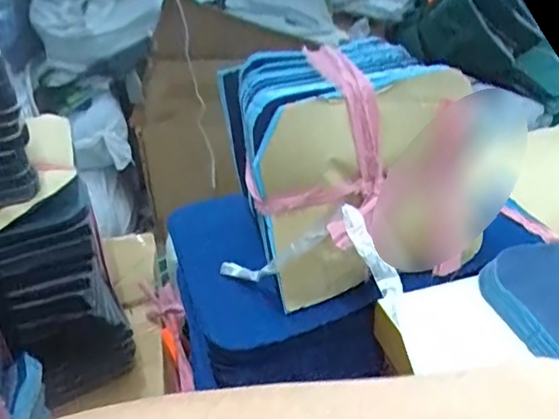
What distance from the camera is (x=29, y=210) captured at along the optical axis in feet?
1.872

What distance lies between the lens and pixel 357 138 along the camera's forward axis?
1.381 ft

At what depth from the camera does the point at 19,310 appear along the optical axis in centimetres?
61.3

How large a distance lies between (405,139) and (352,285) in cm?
12.4

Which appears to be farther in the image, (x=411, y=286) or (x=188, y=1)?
(x=188, y=1)

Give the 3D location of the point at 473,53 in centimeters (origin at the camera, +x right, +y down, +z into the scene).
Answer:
(55.9, -44.9, 168.8)

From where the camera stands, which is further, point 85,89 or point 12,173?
point 85,89

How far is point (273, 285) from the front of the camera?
1.547 ft

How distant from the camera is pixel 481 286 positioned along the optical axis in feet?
1.531

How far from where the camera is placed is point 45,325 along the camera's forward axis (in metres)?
0.641

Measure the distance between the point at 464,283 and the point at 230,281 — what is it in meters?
0.197

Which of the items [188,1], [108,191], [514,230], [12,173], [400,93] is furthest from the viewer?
[108,191]

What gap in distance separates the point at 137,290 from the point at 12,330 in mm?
248

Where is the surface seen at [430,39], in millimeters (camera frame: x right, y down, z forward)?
(436, -494, 1702)

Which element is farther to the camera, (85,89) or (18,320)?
(85,89)

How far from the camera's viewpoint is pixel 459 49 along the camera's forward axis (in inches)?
65.60

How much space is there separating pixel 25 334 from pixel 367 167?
440 mm

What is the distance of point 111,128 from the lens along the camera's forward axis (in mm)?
1538

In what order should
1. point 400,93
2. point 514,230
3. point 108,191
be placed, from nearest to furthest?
point 400,93 < point 514,230 < point 108,191

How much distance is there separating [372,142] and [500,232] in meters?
0.176

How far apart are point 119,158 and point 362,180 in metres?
1.377

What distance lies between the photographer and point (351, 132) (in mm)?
419

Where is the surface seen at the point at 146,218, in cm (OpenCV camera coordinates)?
(-45.8, 3.0, 202.0)
